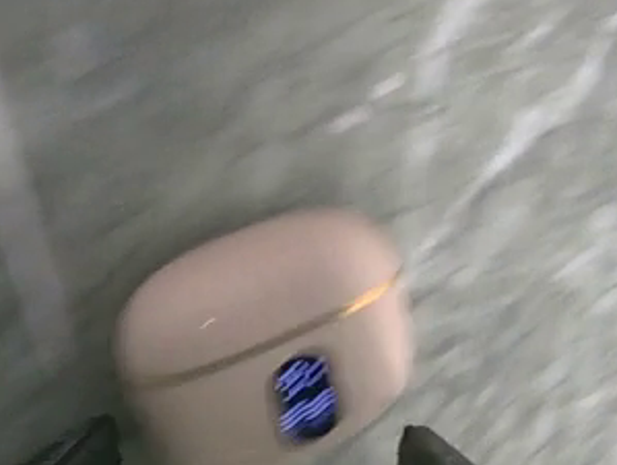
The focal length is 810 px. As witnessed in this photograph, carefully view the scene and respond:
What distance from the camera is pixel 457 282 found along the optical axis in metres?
0.192

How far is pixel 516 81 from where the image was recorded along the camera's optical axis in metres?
0.190

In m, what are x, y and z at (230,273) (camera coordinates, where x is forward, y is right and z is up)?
(0.138, -0.013, -0.007)

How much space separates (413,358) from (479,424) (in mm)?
32

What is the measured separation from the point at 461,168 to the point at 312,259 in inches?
2.32

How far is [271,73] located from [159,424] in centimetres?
6.8

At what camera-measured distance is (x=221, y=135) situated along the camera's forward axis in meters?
0.153

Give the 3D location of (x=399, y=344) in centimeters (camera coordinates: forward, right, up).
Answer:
(15.3, 1.7, -2.1)

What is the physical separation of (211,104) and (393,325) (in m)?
0.052

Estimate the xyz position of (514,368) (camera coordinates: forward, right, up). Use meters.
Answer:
(0.208, 0.054, -0.035)

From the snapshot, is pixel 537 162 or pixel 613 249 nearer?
pixel 537 162

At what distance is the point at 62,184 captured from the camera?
0.452ft

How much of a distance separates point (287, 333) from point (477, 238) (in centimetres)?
7.1

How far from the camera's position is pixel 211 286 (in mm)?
137

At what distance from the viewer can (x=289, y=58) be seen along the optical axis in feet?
0.517

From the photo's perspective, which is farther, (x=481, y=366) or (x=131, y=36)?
(x=481, y=366)

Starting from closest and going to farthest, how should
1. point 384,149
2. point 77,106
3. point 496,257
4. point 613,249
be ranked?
1. point 77,106
2. point 384,149
3. point 496,257
4. point 613,249

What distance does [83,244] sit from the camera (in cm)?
14.1

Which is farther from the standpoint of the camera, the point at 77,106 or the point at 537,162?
the point at 537,162

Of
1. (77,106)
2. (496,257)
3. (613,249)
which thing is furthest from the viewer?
(613,249)

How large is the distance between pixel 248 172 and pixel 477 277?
2.68 inches

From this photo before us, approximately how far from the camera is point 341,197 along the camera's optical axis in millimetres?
170

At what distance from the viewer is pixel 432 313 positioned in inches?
7.43
